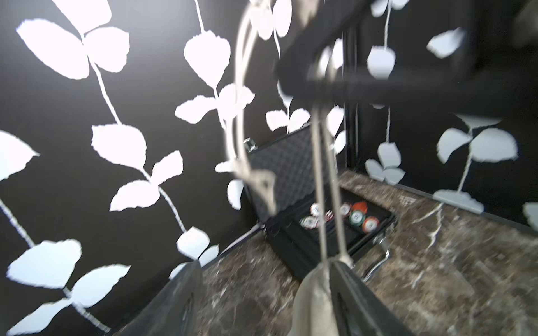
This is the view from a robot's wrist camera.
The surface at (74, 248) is 20 centimetres above the work surface.
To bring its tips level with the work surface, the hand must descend 33 centimetres.
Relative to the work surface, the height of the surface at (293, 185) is 10 centimetres.
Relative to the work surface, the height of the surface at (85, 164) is 34 centimetres.
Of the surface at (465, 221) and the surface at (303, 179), the surface at (465, 221) is lower.
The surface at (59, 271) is 17 centimetres above the work surface.
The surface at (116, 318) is 0 centimetres above the work surface.
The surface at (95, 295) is 8 centimetres above the work surface.
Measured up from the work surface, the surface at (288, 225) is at 2 centimetres.
